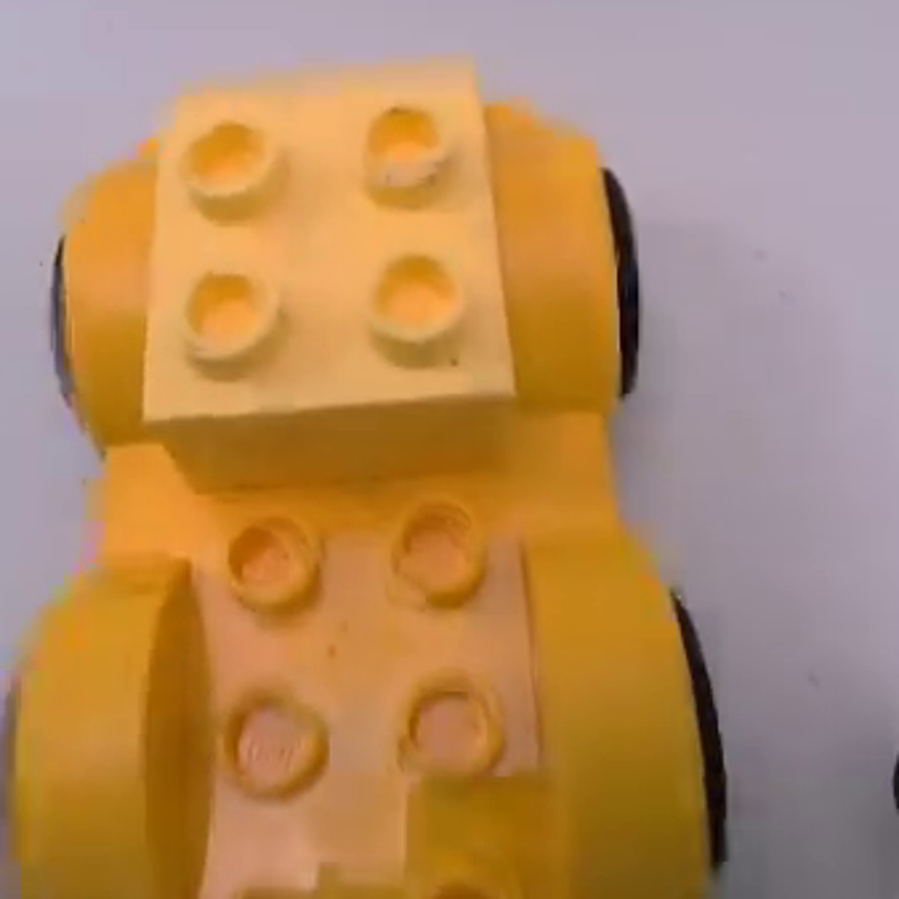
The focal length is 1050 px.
fingertips—the paler yellow square block at (331, 259) distance?
A. 3.5 inches
B. 1.8 inches
C. 2.5 inches
B
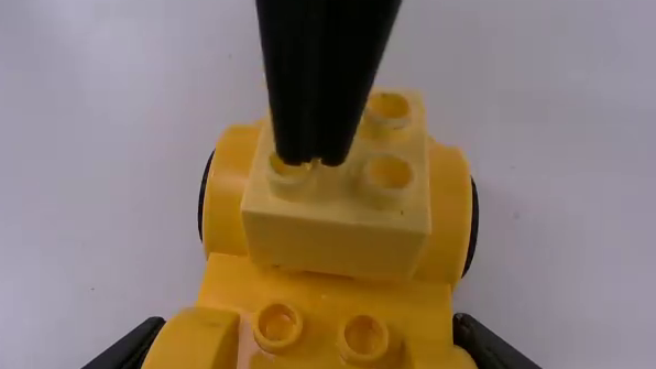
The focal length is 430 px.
fingertips—the pale-yellow brick at (337, 241) distance?
A. 1.2 inches
B. 0.6 inches
C. 2.7 inches
D. 0.3 inches
A
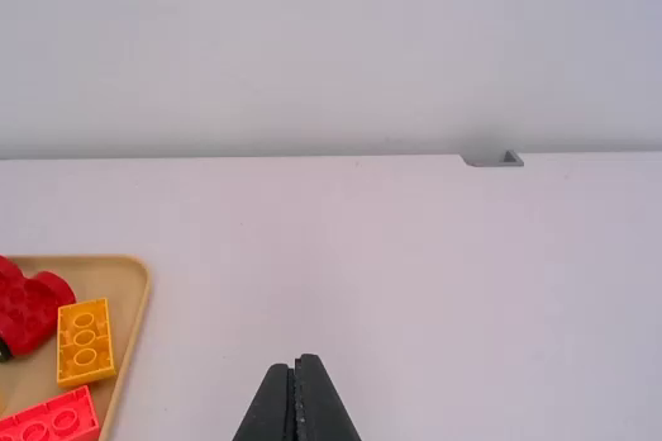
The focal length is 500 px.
fingertips—the long red brick at (33, 436) distance?
A. 23.2 inches
B. 9.5 inches
C. 6.1 inches
D. 14.8 inches
B
